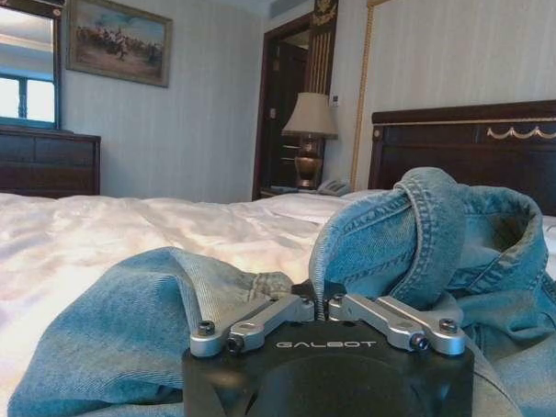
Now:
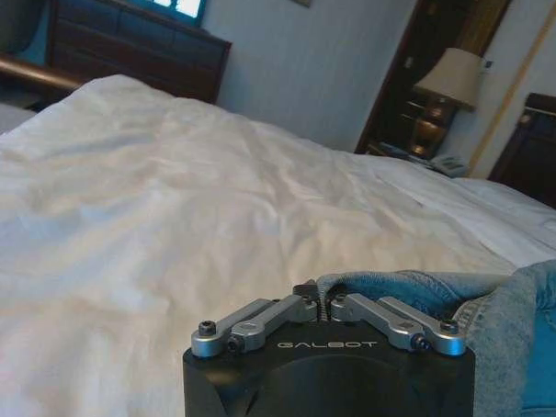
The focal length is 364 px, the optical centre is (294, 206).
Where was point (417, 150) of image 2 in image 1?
[304, 183]
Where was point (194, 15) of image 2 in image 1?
[51, 119]
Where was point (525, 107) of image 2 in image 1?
[373, 125]
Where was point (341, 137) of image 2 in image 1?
[234, 192]
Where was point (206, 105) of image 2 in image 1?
[92, 197]
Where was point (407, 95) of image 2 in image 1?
[280, 140]
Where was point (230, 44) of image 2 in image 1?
[99, 138]
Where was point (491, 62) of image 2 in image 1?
[336, 96]
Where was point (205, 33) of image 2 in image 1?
[68, 133]
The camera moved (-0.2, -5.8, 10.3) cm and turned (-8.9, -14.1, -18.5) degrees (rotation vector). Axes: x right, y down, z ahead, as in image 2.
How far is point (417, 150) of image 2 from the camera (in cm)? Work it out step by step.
Same point in image 1: (304, 183)
Lens distortion: small
Without the rotation = (304, 183) rotated by (8.9, 14.1, 18.5) degrees = (413, 144)
Parallax in y = 144 - 150 = -6 px, too small to triangulate
Estimated depth ≈ 254.1 cm
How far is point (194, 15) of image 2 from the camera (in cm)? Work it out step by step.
Same point in image 1: (51, 119)
Lens distortion: small
Without the rotation = (51, 119) rotated by (8.9, 14.1, 18.5) degrees = (197, 14)
Parallax in x = 197 - 194 = 3 px, too small to triangulate
Estimated depth ≈ 293.0 cm
